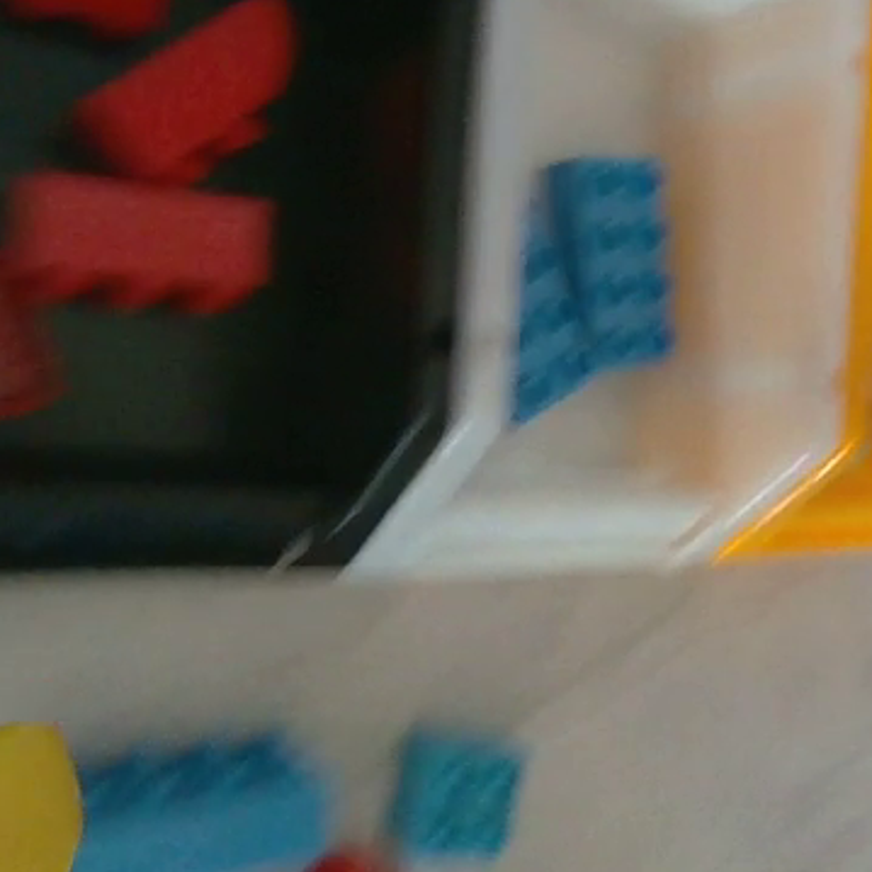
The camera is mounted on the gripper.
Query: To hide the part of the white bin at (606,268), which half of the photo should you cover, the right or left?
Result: right
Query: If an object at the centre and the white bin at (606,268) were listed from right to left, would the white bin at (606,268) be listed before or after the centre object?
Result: before
